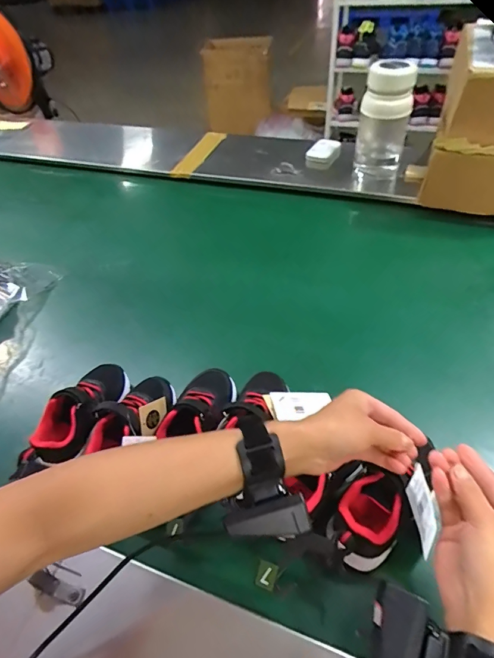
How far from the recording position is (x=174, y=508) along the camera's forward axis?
30.6 cm

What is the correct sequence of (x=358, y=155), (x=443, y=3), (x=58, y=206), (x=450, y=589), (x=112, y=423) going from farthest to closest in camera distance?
(x=443, y=3) → (x=58, y=206) → (x=358, y=155) → (x=112, y=423) → (x=450, y=589)

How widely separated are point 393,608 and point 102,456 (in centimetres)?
23.5

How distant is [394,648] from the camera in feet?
0.870

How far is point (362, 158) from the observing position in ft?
2.811

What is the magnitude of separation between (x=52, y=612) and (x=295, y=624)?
23.5cm

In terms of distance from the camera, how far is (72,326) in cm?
66.4

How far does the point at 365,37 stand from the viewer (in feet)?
5.315

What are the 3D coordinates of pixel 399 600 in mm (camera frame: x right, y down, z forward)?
(107, 191, 277)

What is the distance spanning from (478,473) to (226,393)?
11.05 inches

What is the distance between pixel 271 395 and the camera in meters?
0.487

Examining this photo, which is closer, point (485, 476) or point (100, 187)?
point (485, 476)

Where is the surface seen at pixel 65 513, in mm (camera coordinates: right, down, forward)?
(-123, 124, 266)

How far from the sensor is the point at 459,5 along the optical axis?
4.962 feet

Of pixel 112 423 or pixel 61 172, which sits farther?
pixel 61 172

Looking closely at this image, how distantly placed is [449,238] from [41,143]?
4.237ft

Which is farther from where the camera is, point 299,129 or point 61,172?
point 299,129

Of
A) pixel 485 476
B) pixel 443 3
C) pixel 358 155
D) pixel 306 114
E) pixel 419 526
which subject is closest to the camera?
pixel 485 476

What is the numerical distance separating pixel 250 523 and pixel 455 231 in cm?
70.9

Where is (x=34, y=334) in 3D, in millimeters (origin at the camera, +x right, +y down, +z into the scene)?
(-354, 8, 657)

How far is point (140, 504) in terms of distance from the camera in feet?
0.953

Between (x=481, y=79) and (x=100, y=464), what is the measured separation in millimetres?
745

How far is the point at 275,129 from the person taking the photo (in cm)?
214.0
